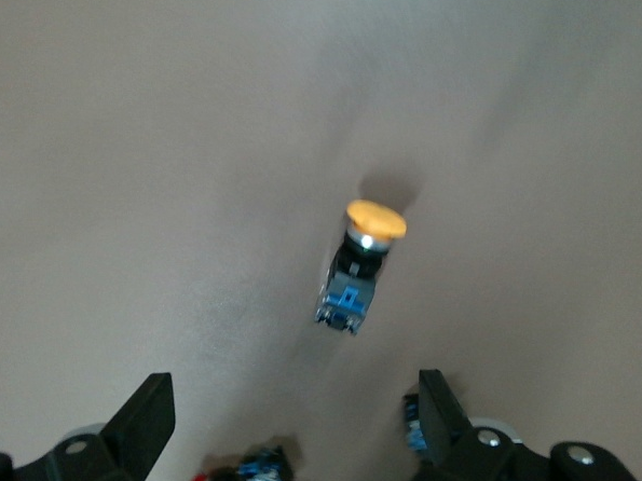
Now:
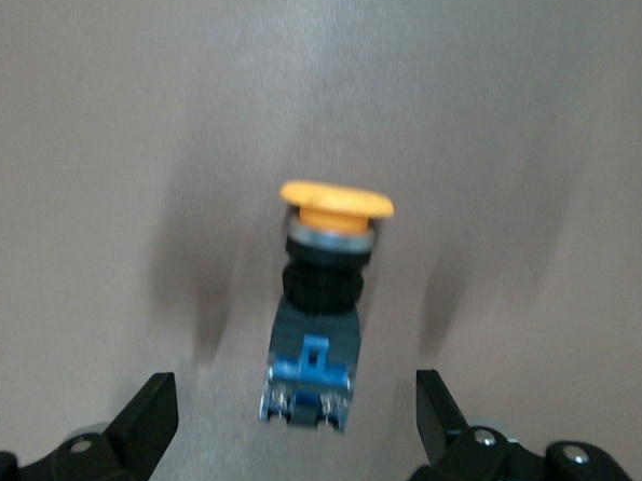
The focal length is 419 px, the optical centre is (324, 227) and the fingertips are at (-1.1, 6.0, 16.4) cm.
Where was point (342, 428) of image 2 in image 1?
[355, 334]
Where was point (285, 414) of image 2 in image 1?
[327, 320]
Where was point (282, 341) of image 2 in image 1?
[334, 287]
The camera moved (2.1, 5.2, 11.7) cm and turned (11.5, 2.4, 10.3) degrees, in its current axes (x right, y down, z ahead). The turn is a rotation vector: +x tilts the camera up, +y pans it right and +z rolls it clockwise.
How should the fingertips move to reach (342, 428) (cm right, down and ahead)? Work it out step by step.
Same point in image 1: (355, 334)
Lens distortion: small
With the camera's turn undone = (355, 334) rotated by (-11.5, -2.4, -10.3) degrees = (367, 422)
Parallax in x = 367 − 342 = 25 px
Pixels from centre = 367 − 324 = 43 px
Depth = (focal length × move right − pixels from centre × move ahead) ÷ parallax = (419 × 2.1 − 43 × 11.7) ÷ 25 = (879.9 − 503.1) ÷ 25 = 376.8 ÷ 25 = 15.1 cm
Right of the camera = (x − centre x) × depth ÷ focal length = (342 − 324) × 15.1 ÷ 419 = 0.6 cm
Down from the camera = (y − centre y) × depth ÷ focal length = (428 − 227) × 15.1 ÷ 419 = 7.2 cm
From the fingertips = (right, down, depth) − fingertips = (0.6, 7.2, 15.1) − (-1.1, 6.0, 16.4) = (1.7, 1.2, -1.3) cm
Between the fingers? maybe
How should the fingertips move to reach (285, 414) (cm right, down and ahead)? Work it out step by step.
Same point in image 1: (327, 320)
Lens distortion: small
With the camera's turn undone = (327, 320) rotated by (-11.5, -2.4, -10.3) degrees = (335, 413)
Parallax in x = 335 − 285 = 50 px
Pixels from centre = 335 − 324 = 11 px
Depth = (focal length × move right − pixels from centre × move ahead) ÷ parallax = (419 × 2.1 − 11 × 11.7) ÷ 50 = (879.9 − 128.7) ÷ 50 = 751.2 ÷ 50 = 15.0 cm
Right of the camera = (x − centre x) × depth ÷ focal length = (285 − 324) × 15.0 ÷ 419 = -1.4 cm
Down from the camera = (y − centre y) × depth ÷ focal length = (414 − 227) × 15.0 ÷ 419 = 6.7 cm
From the fingertips = (right, down, depth) − fingertips = (-1.4, 6.7, 15.0) − (-1.1, 6.0, 16.4) = (-0.3, 0.7, -1.4) cm
Between the fingers? yes
